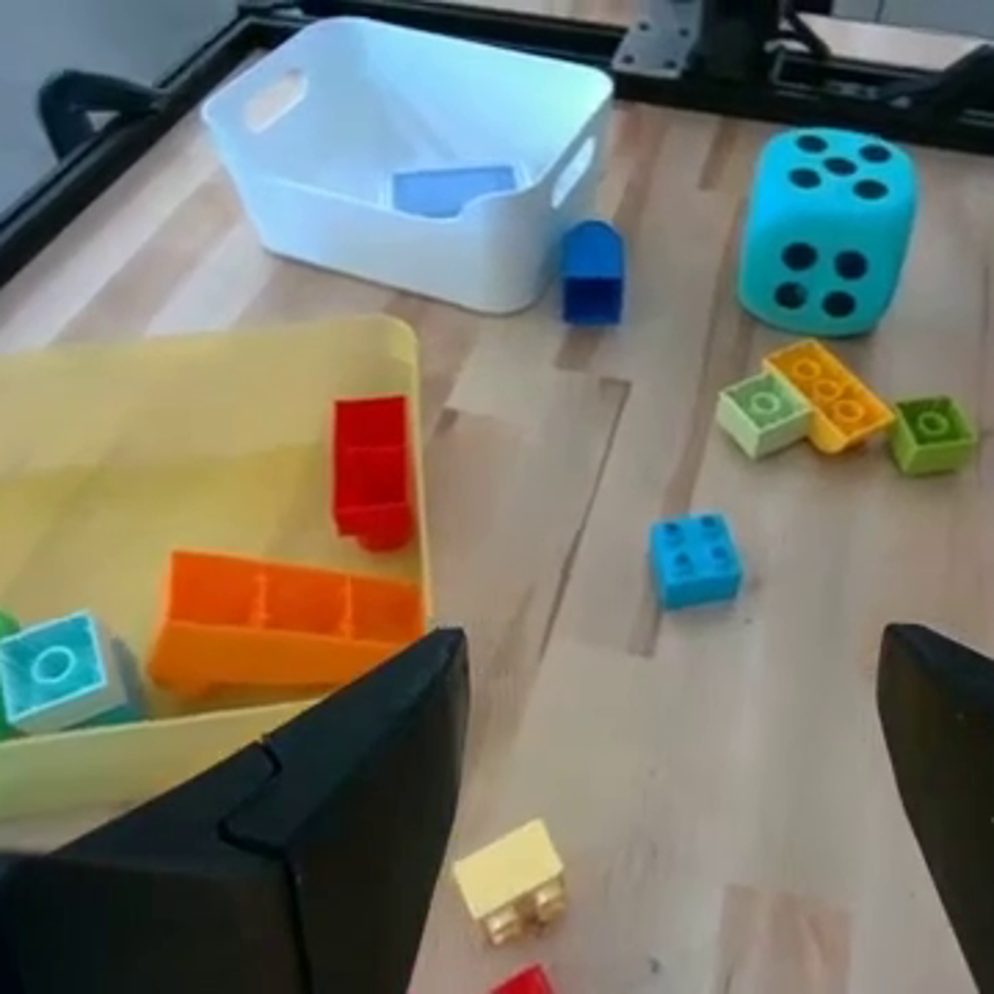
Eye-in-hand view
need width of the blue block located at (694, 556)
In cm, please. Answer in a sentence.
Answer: The physical width of the blue block located at (694, 556) comes out to 3.7 cm.
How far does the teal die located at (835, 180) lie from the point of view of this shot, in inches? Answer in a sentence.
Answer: In camera coordinates, the teal die located at (835, 180) has a depth of 17.5 in.
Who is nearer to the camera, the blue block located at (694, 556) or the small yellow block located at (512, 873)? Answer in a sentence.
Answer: Of the blue block located at (694, 556) and the small yellow block located at (512, 873), the shallower in depth is the small yellow block.
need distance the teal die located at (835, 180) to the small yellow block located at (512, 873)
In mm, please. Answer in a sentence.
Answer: A straight line from the teal die located at (835, 180) to the small yellow block located at (512, 873) would be 354 mm long.
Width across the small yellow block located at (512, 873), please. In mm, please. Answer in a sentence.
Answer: Width-wise, the small yellow block located at (512, 873) comes in at 31 mm.
